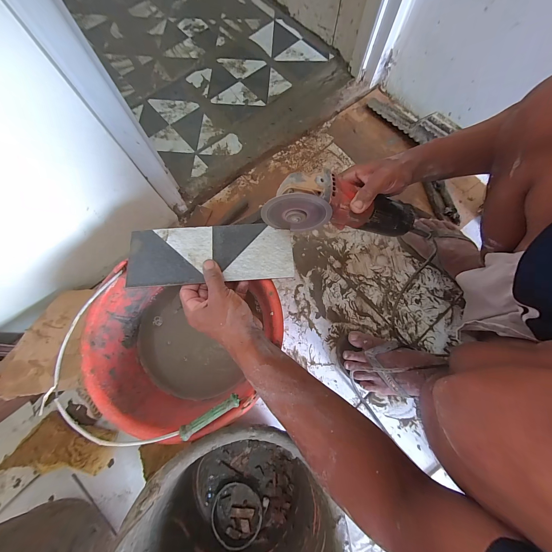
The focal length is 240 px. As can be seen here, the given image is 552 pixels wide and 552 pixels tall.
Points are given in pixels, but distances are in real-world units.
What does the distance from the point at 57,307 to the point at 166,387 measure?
0.272m

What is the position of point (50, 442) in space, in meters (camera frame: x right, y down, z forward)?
(-0.400, 0.296, 0.425)

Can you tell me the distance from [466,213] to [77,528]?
1.008 meters

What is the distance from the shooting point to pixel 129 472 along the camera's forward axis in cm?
47.4

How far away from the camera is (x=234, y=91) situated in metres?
0.698

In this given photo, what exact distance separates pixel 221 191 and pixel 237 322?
43.7cm

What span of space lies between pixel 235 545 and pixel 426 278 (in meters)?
0.644

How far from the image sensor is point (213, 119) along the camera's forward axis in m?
0.671

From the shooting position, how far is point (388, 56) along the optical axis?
63.7cm

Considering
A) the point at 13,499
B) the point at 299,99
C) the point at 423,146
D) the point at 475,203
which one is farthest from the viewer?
the point at 299,99

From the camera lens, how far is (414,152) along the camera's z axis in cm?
36.2

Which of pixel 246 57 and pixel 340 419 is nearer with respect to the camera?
pixel 340 419

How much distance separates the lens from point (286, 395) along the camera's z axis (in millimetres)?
264

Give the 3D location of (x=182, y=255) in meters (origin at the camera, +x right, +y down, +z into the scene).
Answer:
(-0.142, -0.031, 0.362)

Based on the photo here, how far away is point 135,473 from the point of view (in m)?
0.473

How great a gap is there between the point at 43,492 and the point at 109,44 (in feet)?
3.871

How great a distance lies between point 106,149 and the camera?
13.71 inches

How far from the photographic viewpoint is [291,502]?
42.9cm

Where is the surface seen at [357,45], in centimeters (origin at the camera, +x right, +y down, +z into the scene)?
(22.3, -63.1, 65.5)

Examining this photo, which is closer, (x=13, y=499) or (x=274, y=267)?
(x=274, y=267)

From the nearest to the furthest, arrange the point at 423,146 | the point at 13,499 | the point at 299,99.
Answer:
1. the point at 423,146
2. the point at 13,499
3. the point at 299,99

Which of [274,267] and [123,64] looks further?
[123,64]

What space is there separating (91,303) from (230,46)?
2.851 feet
